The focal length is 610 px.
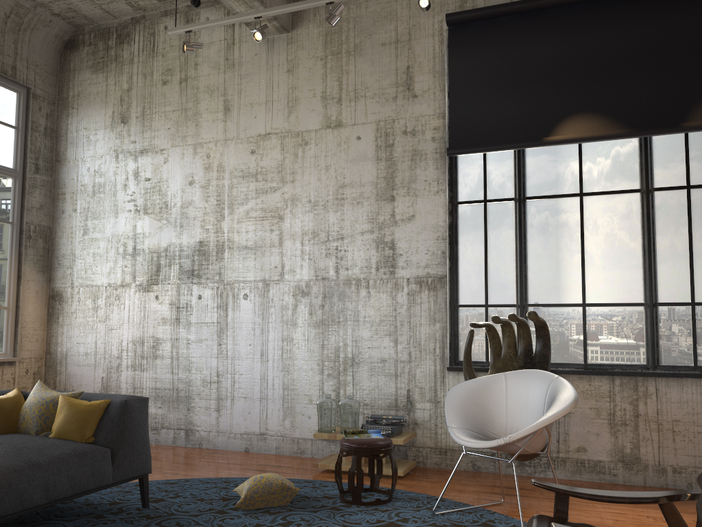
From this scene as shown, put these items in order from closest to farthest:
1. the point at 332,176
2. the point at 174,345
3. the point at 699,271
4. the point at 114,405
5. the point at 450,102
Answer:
the point at 114,405 < the point at 699,271 < the point at 450,102 < the point at 332,176 < the point at 174,345

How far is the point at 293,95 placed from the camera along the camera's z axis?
22.2ft

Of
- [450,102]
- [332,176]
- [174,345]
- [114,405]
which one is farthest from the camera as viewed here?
[174,345]

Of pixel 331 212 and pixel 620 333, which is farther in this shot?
pixel 331 212

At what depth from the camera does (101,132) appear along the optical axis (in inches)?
303

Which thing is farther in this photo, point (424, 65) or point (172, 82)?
point (172, 82)

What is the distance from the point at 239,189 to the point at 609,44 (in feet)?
13.3

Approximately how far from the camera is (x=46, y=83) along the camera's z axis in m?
7.87

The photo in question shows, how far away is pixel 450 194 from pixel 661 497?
150 inches

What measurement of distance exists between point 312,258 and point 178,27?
268 centimetres

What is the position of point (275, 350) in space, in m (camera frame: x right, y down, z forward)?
(-0.81, 0.74, 6.59)

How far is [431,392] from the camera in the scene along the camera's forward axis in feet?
19.5

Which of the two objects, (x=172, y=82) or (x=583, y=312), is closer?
(x=583, y=312)

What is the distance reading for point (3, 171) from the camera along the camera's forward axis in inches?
287

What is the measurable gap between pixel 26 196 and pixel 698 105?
7425mm

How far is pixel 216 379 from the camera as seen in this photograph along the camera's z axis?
22.4ft

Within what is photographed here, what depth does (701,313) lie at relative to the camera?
5283 mm

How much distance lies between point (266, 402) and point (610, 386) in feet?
11.3

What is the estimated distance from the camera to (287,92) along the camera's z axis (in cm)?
680

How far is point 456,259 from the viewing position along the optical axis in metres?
6.07

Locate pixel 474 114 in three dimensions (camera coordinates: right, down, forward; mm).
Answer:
(1226, -1672, 6020)

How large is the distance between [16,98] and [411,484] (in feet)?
21.5

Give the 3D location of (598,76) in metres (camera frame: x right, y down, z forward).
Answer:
(2.29, -1.91, 5.62)
